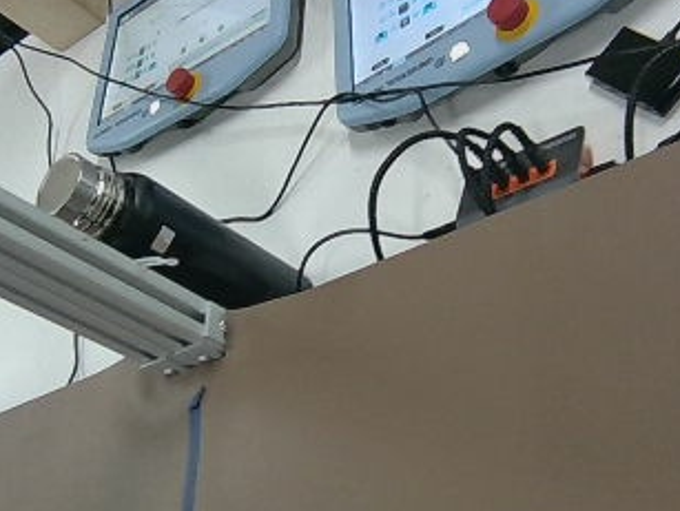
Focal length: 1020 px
> From this vantage point, how far off is the point at [96, 273] (mm)? Answer in a sentence.
I'd say 602mm.
> What's the camera depth reading for the point at [222, 242] (mm)? Tell me briefly.
Close to 730mm.
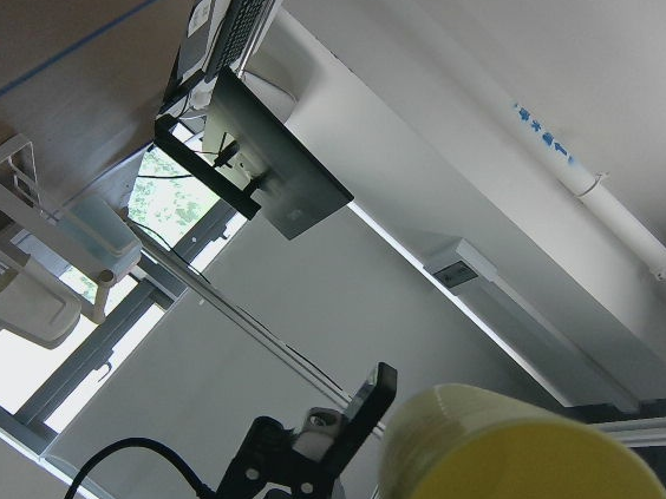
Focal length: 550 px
> From this vantage point, how far off is the point at [116, 161] (mm)? Answer in a sentence.
I'd say 942mm.
> What's the camera depth reading for the point at [501, 427] (mm)? Tell me briefly.
Close to 199mm.
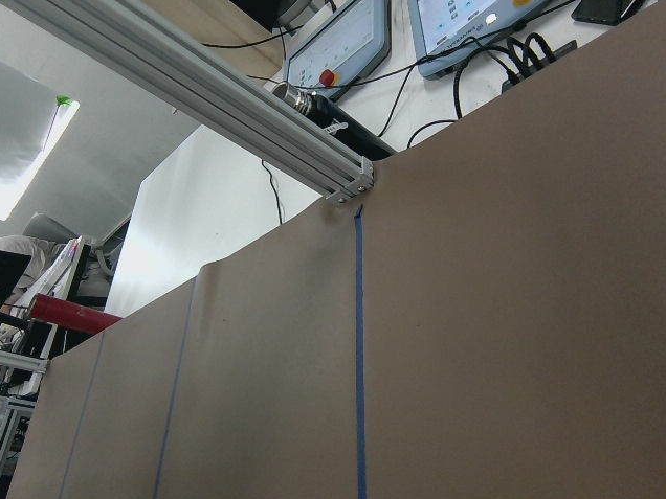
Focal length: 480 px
> From this vantage point, how far off is the point at [322, 120] (mm)? Answer in a sentence.
I'd say 578mm.
> What's the camera depth reading for the point at [250, 282] (mm)? Tell me briefly.
Close to 704mm.
